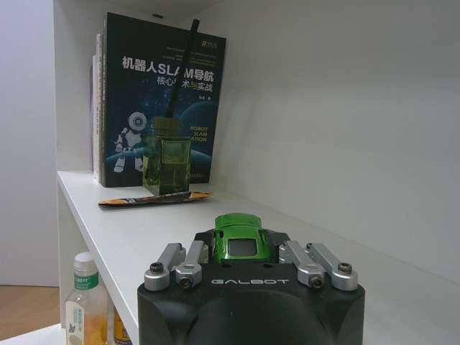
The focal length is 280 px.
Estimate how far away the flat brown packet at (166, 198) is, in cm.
37.7
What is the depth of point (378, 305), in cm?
19.6
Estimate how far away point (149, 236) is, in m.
0.28
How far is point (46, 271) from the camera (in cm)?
167.9
